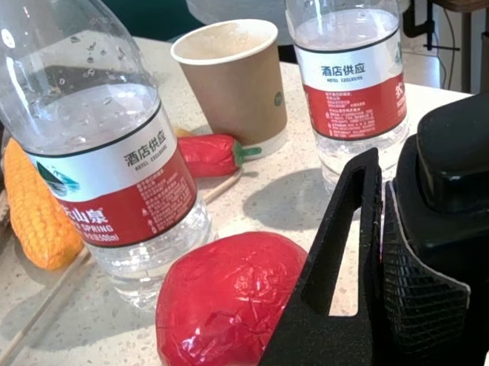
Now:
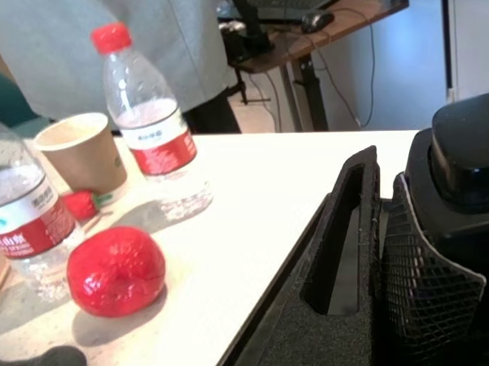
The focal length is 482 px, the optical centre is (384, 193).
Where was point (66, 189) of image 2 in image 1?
[201, 125]
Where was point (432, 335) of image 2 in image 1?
on the gripper
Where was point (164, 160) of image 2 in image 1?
[355, 118]
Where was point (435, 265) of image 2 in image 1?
on the gripper
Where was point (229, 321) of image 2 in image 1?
out of view
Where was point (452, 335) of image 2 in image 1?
on the gripper
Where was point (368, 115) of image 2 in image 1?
out of view
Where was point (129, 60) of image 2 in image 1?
out of view
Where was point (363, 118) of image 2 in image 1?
out of view
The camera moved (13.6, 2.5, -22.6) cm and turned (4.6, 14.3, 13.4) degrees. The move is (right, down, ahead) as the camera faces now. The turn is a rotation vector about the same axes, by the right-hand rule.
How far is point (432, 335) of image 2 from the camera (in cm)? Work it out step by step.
In image 1: it moves with the camera, so can't triangulate
Estimated depth ≈ 8.1 cm
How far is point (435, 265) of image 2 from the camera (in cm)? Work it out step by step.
In image 1: it moves with the camera, so can't triangulate
Estimated depth ≈ 7.1 cm
